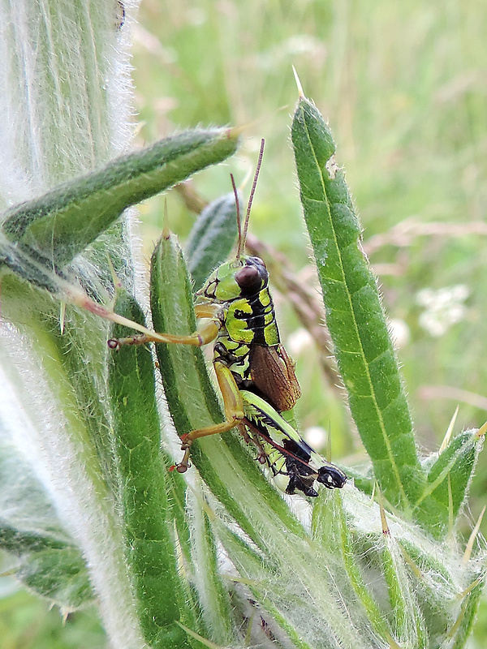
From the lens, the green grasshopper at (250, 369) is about 100 millimeters away.
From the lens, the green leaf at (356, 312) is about 77 millimeters away.
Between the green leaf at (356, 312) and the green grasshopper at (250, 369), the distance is 25 millimeters.
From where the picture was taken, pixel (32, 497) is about 86 millimeters away.
